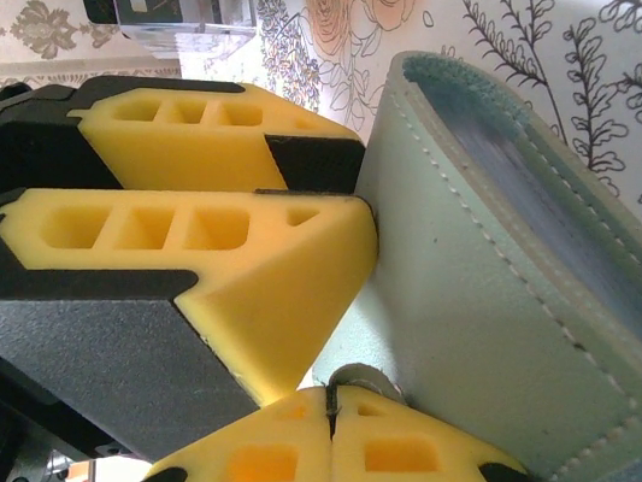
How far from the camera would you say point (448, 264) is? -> 0.068 metres
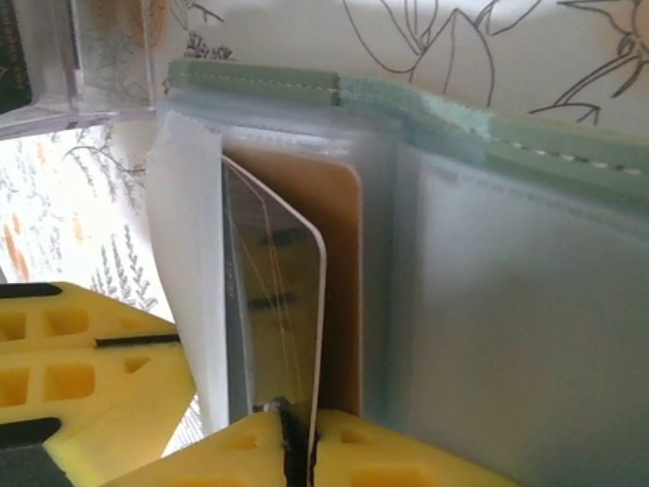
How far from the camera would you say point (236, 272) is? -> 0.094 metres
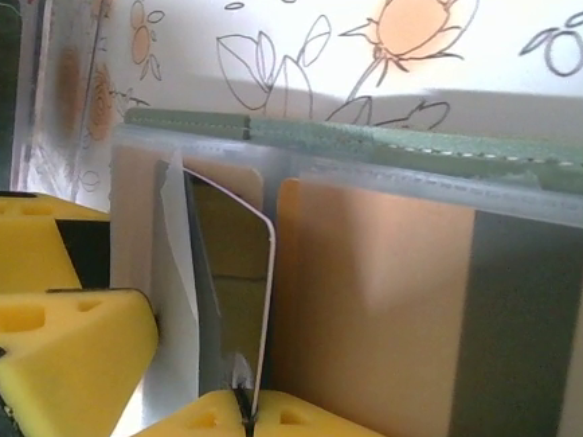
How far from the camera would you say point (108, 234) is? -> 0.152 metres
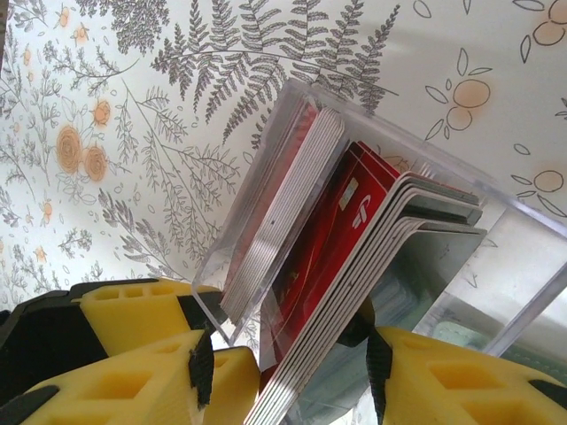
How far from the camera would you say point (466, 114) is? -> 0.136 metres
